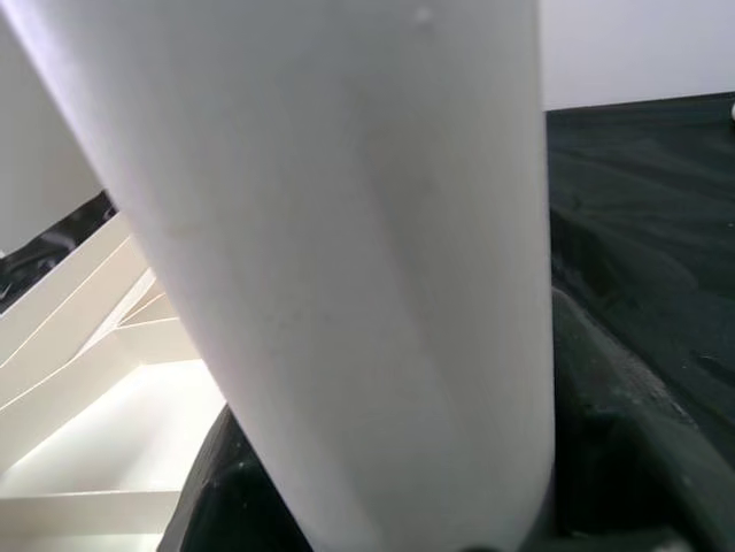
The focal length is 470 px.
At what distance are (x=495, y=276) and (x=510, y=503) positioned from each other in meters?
0.029

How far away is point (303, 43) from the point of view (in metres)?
0.039

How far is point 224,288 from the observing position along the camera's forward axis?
0.050m

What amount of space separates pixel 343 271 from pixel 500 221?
0.018 meters

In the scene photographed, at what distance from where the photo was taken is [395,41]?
40mm

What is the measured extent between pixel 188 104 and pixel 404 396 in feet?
0.125

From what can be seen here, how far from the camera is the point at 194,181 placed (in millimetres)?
44

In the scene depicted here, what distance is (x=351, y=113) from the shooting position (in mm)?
41

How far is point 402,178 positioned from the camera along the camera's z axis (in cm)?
4.5

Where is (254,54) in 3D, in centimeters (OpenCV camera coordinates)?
(-0.9, -1.8, 3.9)

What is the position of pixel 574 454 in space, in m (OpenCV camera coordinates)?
(0.027, 0.024, 0.060)

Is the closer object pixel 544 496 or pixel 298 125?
pixel 298 125

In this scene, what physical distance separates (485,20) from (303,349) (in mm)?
38

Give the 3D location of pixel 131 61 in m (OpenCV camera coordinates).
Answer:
(-0.020, -0.018, 0.039)

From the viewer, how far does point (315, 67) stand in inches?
1.55

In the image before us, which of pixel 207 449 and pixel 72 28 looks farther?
pixel 207 449

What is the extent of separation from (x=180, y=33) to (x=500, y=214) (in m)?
0.035

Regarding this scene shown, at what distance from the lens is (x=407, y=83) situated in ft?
0.137

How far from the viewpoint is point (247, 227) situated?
0.045m
